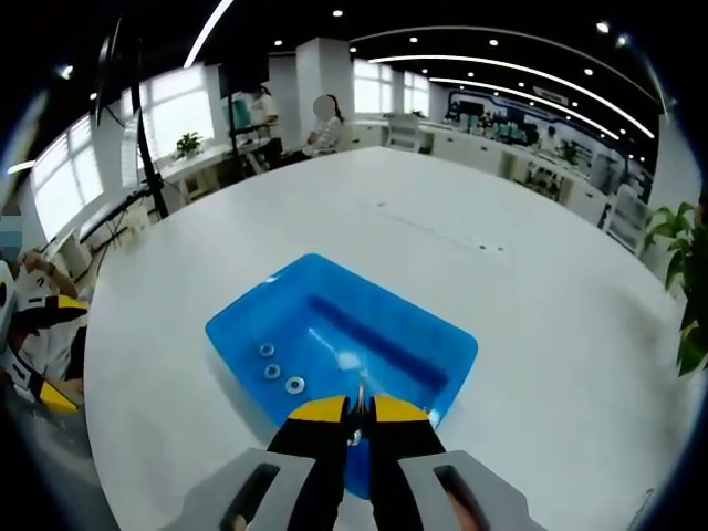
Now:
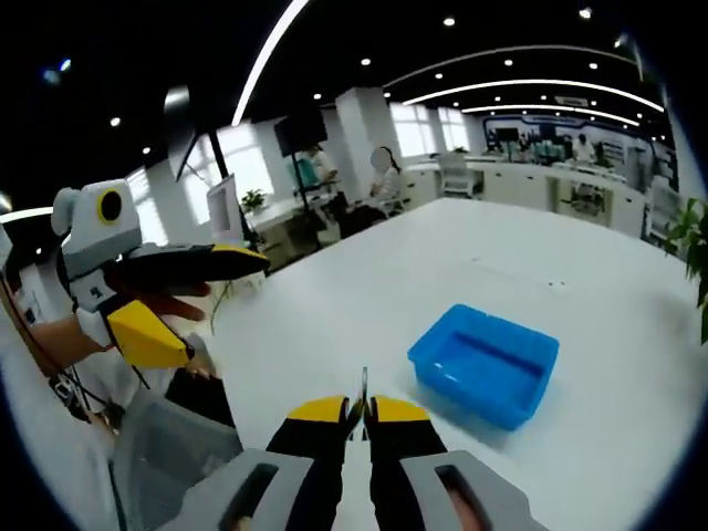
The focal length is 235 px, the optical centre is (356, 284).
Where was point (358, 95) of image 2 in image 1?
[321, 46]
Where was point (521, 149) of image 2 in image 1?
[483, 126]
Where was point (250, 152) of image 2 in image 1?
[197, 94]
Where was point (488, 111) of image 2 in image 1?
[457, 84]
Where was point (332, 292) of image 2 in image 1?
[201, 236]
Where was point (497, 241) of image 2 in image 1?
[421, 190]
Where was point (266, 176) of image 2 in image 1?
[208, 120]
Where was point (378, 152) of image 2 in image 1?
[323, 99]
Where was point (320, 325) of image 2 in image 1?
[172, 276]
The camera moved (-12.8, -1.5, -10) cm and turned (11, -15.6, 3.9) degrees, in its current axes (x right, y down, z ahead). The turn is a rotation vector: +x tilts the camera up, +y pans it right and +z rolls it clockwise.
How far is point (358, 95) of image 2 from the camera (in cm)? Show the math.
Match in image 1: (321, 46)
Lens distortion: too large to triangulate
Estimated depth ~ 304.1 cm
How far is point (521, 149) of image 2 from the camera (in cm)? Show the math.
Match in image 1: (483, 126)
Lens distortion: too large to triangulate
Estimated depth ~ 350.2 cm
